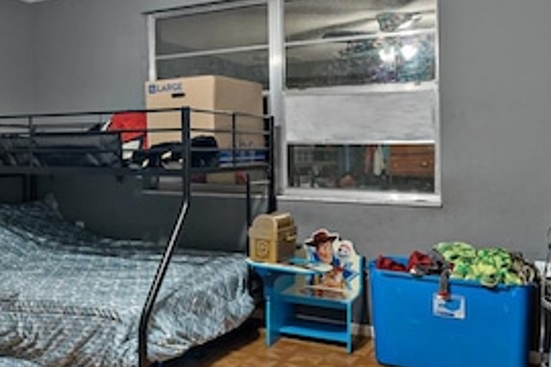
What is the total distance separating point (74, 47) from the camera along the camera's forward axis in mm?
4189

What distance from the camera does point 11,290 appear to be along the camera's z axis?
2.68m

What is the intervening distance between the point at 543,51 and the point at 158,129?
6.11 feet

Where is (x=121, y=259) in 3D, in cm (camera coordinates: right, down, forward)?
(-87, 43, 344)

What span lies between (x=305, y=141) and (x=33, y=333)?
189 centimetres

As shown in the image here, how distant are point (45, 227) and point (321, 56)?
2.02m

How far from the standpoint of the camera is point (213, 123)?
3.30 meters

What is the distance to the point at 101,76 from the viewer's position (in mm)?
4131

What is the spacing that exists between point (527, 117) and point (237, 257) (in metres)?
1.60

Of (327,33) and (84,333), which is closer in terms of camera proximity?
(84,333)

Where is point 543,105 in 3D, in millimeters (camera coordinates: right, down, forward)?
(1228, -391, 3238)

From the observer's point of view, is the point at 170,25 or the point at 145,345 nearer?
the point at 145,345

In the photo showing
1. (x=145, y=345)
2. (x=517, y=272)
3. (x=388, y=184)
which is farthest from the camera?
(x=388, y=184)

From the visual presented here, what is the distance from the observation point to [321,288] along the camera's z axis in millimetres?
3401

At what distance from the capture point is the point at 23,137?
321cm

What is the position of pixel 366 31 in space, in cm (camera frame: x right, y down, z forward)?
(49, -86, 359)

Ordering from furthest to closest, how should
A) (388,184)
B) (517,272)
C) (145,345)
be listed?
1. (388,184)
2. (517,272)
3. (145,345)

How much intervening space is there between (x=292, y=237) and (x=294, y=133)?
65cm

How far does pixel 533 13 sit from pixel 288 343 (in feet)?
6.61

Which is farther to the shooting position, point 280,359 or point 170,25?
point 170,25

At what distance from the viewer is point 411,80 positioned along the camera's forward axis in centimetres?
351

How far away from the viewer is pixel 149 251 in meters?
3.68

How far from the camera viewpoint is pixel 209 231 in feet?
12.6
